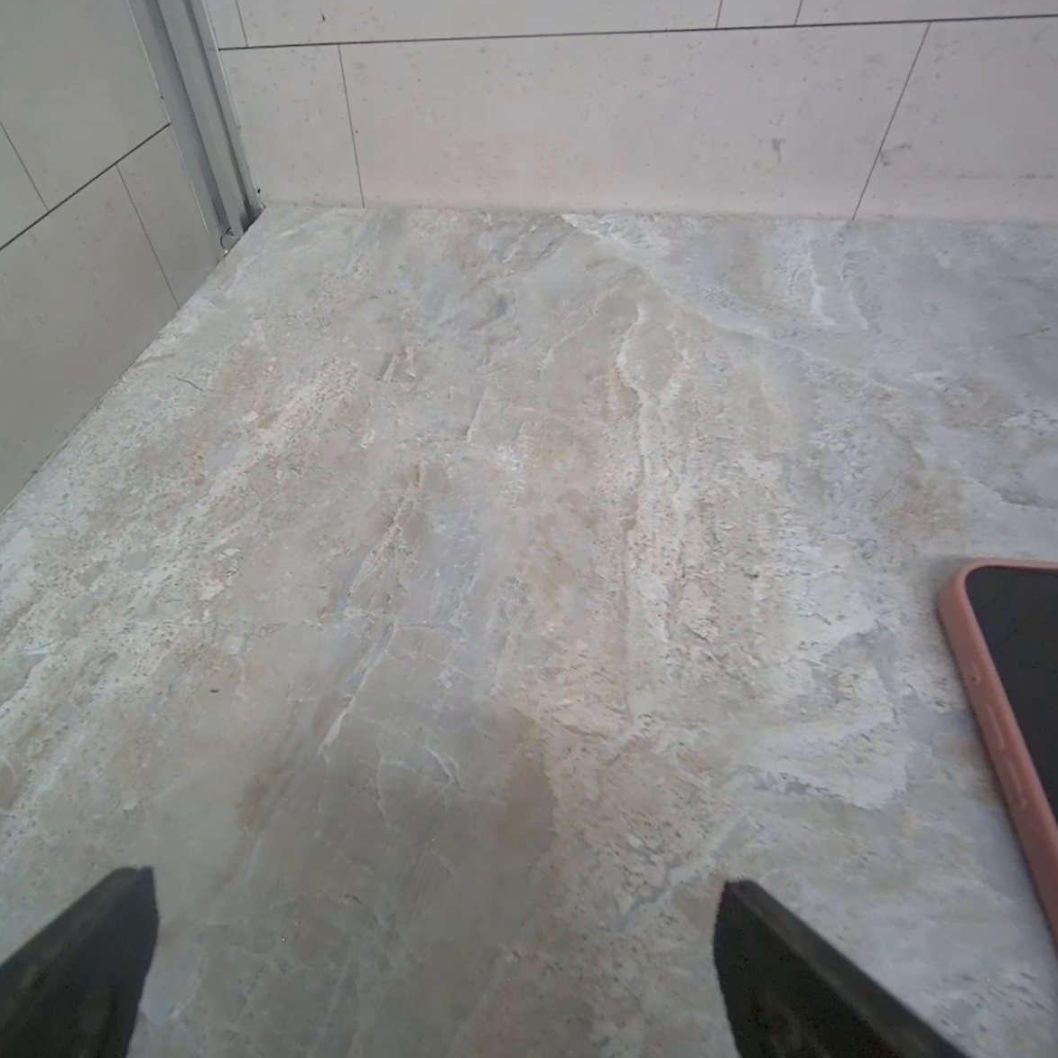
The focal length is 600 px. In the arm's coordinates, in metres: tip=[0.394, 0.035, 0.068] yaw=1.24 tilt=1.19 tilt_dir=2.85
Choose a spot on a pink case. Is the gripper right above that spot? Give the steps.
Pink case: at (1008, 772)
Going straight down, the gripper lands at: (457, 974)
Error right in the image ≈ 0.137 m
Error up in the image ≈ 0.035 m
Image right, in the arm's axes = (cos(yaw), sin(yaw)) = (cos(1.24), sin(1.24)) = (0.325, 0.946)
Image up, in the arm's axes = (-sin(yaw), cos(yaw)) = (-0.946, 0.325)
Move = error right × image right + error up × image up = 0.137 × (0.325, 0.946) + 0.035 × (-0.946, 0.325) = (0.011, 0.141) m
New position = tip + move = (0.394, 0.035) + (0.011, 0.141) = (0.405, 0.176) m
Length of the move = √(0.011² + 0.141²) = 0.141 m
Lined up (within 0.02 m)? 0.141 ≥ 0.02, so no
